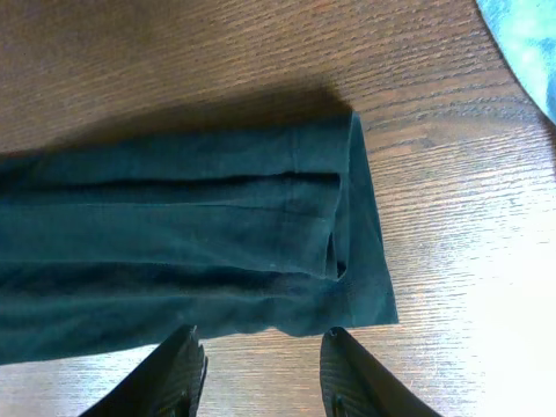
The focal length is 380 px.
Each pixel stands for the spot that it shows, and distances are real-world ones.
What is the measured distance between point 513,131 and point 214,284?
0.157 metres

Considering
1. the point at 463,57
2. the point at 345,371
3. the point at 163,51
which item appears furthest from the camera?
the point at 163,51

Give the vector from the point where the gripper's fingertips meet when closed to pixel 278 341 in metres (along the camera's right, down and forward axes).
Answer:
(0.005, 0.043, 0.126)

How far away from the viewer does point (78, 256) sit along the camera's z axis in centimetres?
20.9

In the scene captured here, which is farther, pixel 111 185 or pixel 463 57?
pixel 111 185

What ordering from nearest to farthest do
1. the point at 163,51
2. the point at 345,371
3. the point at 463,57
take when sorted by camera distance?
the point at 345,371 → the point at 463,57 → the point at 163,51

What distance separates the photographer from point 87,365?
0.260 meters

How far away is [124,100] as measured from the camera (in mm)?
188

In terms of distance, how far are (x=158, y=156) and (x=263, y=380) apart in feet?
0.494

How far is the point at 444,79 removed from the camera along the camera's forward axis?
0.158m

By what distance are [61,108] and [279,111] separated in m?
0.119

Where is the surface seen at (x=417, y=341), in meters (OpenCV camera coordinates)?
(0.074, 0.070, 0.203)

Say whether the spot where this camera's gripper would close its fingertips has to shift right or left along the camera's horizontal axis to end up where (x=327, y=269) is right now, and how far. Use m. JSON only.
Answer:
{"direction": "right", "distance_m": 0.028}

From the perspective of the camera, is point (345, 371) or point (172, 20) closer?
point (345, 371)

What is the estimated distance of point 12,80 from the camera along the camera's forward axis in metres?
0.196

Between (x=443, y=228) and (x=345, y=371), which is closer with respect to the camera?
(x=345, y=371)

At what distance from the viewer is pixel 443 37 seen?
0.153m

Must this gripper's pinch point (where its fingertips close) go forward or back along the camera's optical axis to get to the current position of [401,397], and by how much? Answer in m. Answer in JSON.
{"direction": "back", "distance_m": 0.034}

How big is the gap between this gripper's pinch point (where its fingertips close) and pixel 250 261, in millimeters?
93

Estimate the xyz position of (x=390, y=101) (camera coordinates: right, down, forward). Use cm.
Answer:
(4.9, -4.6, 16.5)

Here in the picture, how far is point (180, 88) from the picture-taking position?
18.0 cm

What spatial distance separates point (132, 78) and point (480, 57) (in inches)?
6.14

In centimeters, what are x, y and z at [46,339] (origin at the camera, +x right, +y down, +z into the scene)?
(-16.2, 9.2, 25.4)

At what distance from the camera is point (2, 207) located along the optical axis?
8.16 inches

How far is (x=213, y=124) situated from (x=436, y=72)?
0.333 feet

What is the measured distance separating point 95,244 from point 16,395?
19.2 cm

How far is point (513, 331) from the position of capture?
7.50 inches
